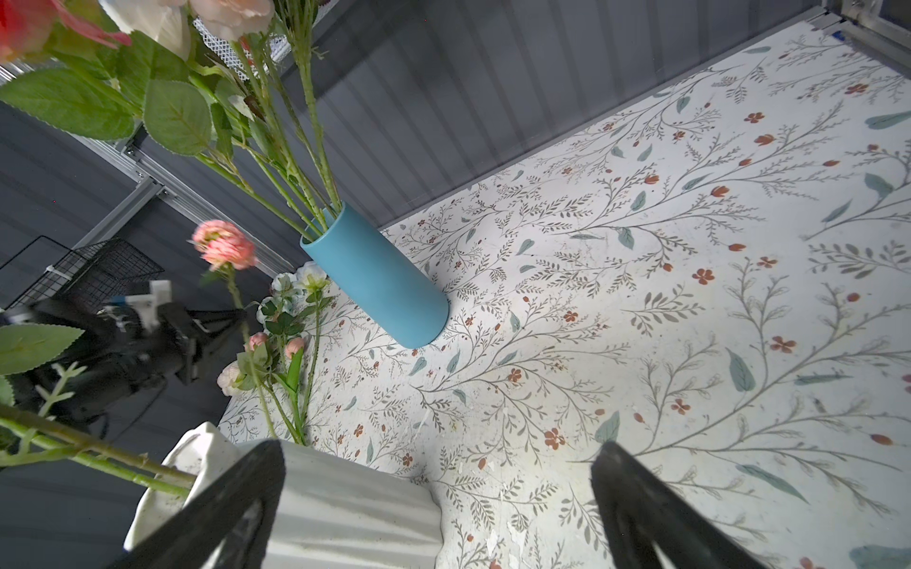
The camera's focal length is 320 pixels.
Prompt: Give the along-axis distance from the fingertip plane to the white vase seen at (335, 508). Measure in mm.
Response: 75 millimeters

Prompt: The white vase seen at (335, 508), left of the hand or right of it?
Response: Left

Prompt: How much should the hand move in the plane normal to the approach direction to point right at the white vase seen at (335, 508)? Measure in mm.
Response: 73 millimeters left, then 156 millimeters down

